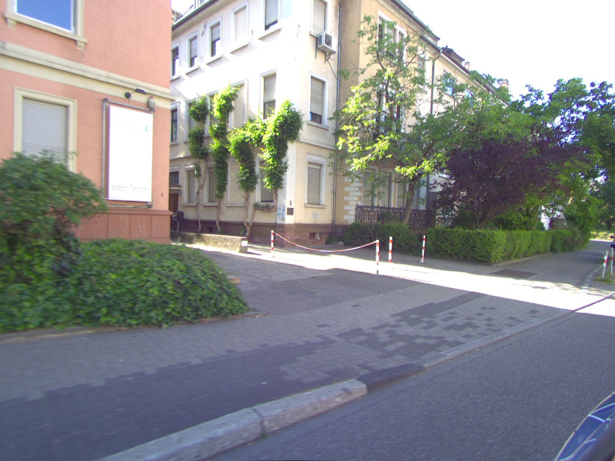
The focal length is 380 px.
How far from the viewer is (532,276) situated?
11.0 metres

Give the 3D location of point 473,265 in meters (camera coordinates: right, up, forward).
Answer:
(5.50, -1.11, 12.86)

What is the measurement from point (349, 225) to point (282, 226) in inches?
124

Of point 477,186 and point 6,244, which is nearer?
point 6,244

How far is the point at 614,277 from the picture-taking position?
11.6 meters

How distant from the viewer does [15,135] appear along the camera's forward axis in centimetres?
916

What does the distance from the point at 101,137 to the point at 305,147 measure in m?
8.64

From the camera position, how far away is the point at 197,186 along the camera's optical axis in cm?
2103

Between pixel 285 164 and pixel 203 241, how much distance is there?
4.69 meters

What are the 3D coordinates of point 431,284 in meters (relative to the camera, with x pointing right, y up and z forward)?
(2.97, -1.24, 9.32)

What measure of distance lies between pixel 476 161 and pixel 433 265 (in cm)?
416

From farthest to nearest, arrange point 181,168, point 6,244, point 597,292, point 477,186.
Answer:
point 181,168
point 477,186
point 597,292
point 6,244

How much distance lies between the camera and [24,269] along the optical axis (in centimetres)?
488

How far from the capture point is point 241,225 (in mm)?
18414

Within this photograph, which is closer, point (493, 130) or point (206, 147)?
point (493, 130)

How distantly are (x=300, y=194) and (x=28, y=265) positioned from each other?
1261cm

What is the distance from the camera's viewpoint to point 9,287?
4.49 meters

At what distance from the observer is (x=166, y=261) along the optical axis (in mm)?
5594

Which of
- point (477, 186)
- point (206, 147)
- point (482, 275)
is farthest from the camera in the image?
point (206, 147)

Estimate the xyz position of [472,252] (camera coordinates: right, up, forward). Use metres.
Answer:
(5.86, -0.74, 13.78)

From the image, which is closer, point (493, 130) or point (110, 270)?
point (110, 270)

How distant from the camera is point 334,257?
13.3 meters

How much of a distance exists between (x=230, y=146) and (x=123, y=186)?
800 cm
